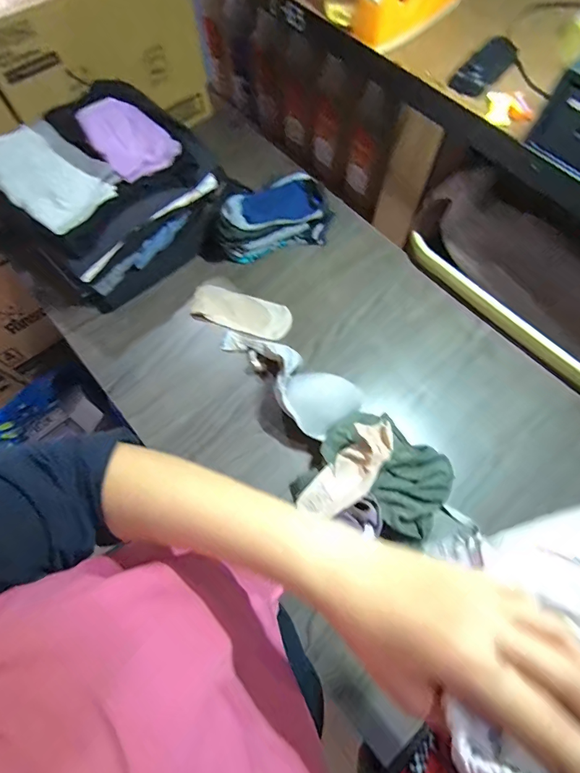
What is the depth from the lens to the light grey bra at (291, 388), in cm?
64.2
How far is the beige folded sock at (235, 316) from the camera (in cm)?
73.3
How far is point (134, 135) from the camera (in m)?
0.628
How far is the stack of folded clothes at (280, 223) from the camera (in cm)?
75.2
